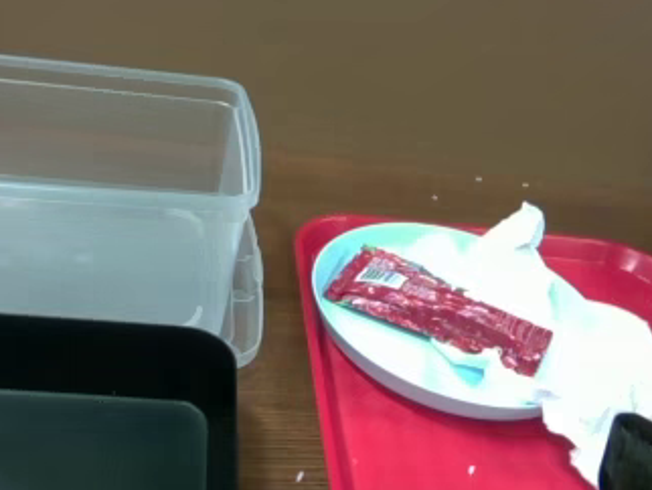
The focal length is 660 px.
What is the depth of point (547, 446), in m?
0.340
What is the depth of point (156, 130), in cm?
46.7
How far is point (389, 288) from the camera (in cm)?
41.0
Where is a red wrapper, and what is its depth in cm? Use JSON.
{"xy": [383, 286], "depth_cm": 41.2}
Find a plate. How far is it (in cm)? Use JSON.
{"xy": [393, 355], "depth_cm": 38.4}
